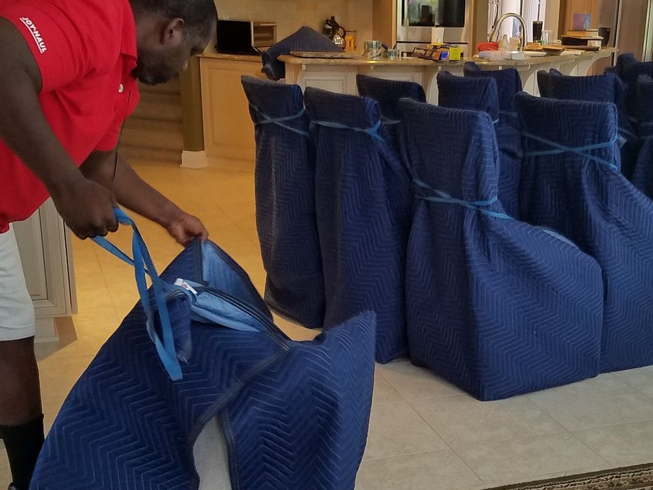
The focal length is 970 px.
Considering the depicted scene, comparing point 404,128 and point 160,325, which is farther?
point 404,128

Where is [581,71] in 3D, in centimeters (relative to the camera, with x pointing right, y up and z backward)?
(233, 158, -882)

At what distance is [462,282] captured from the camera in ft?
10.3

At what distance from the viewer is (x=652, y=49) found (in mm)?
9011

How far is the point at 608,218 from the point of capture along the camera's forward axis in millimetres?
3292

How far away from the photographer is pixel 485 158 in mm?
3084

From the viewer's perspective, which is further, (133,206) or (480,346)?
(480,346)

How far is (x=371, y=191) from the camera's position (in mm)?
3468

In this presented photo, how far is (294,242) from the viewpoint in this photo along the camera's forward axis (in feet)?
12.9

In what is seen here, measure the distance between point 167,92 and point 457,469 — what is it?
6.71 meters

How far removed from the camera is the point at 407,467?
264 centimetres

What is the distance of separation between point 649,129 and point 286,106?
138 centimetres

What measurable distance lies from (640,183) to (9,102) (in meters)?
2.56

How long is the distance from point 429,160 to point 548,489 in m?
1.24

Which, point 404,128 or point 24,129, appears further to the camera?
point 404,128

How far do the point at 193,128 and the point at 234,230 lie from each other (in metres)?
2.62

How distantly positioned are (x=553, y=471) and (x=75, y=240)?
10.8 feet

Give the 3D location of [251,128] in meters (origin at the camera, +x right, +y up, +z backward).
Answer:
(-0.56, 0.88, -7.66)

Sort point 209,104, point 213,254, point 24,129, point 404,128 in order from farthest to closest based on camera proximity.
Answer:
point 209,104, point 404,128, point 213,254, point 24,129

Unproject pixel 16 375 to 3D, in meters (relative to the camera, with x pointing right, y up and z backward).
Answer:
(-0.69, -0.30, -2.25)

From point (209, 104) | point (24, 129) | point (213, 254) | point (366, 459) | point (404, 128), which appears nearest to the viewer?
point (24, 129)

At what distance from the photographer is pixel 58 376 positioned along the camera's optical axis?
3347mm

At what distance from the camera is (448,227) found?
319 cm
